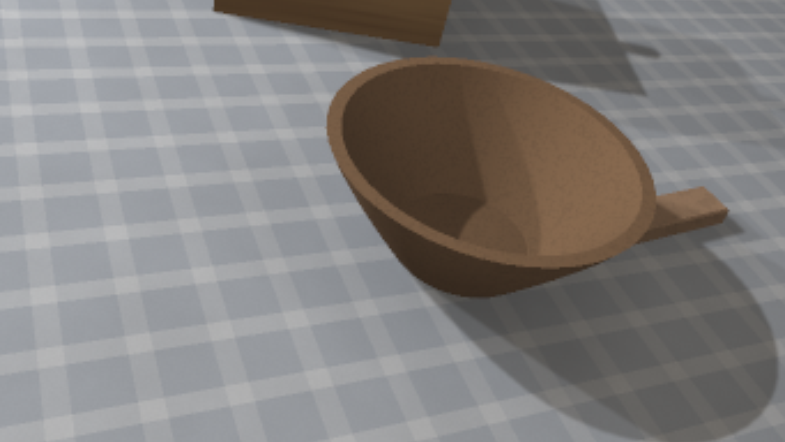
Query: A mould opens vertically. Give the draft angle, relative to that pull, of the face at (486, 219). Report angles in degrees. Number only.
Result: 89
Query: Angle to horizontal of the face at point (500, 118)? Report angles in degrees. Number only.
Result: 57
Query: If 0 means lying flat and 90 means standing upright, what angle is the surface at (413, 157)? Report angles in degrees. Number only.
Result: 55
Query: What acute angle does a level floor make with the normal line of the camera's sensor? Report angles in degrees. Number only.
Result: 40
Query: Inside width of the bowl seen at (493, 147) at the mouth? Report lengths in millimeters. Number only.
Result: 97
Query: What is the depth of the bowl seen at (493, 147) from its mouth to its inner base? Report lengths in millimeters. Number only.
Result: 39
